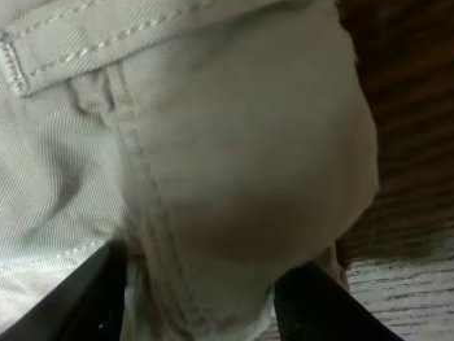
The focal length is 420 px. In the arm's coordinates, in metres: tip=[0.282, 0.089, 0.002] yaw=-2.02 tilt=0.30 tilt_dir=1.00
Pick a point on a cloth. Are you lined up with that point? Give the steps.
Cloth: pixel (74, 87)
Where the gripper would land: (197, 270)
Offset right in the image ≈ -0.024 m
Offset up in the image ≈ 0.042 m
Image right, in the arm's axes = (cos(yaw), sin(yaw)) = (cos(-2.02), sin(-2.02)) = (-0.434, -0.901)
Image up, in the arm's axes = (-sin(yaw), cos(yaw)) = (0.901, -0.434)
Move = offset right × image right + offset up × image up = -0.024 × (-0.434, -0.901) + 0.042 × (0.901, -0.434) = (0.048, 0.003) m
New position = tip + move = (0.282, 0.089) + (0.048, 0.003) = (0.330, 0.092) m
Distance to move = √(0.048² + 0.003²) = 0.048 m
Lined up (within 0.02 m)? 0.048 ≥ 0.02, so no
